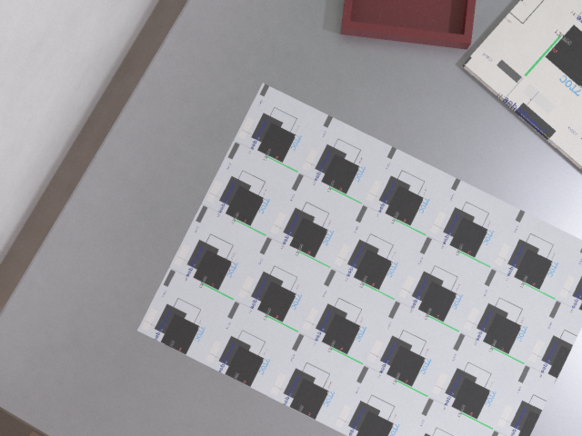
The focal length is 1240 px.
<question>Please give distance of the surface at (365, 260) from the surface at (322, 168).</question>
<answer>7.7 cm</answer>
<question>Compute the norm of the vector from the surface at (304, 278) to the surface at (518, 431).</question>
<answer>19.6 cm</answer>
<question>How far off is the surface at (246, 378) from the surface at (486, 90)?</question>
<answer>28.3 cm</answer>
